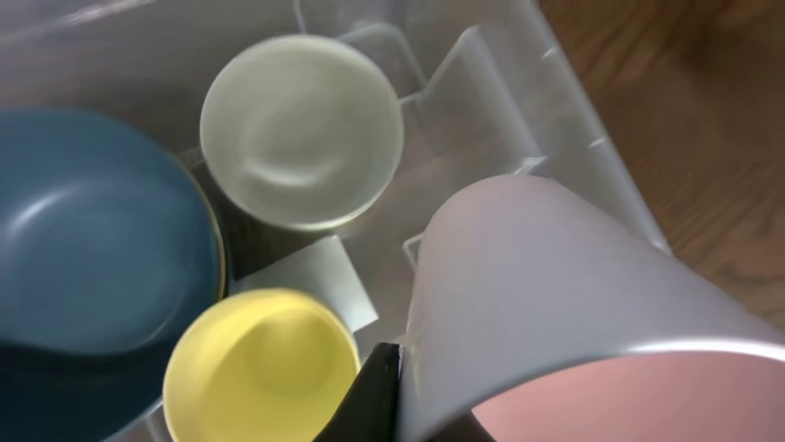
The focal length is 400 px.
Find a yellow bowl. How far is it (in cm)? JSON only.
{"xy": [263, 368], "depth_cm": 23.5}
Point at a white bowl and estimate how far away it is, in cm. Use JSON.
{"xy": [301, 129], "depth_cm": 28.9}
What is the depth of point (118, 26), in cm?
22.2
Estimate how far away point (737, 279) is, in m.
0.338
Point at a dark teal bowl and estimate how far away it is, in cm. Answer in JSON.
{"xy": [113, 270], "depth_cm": 24.7}
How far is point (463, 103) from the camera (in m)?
0.278
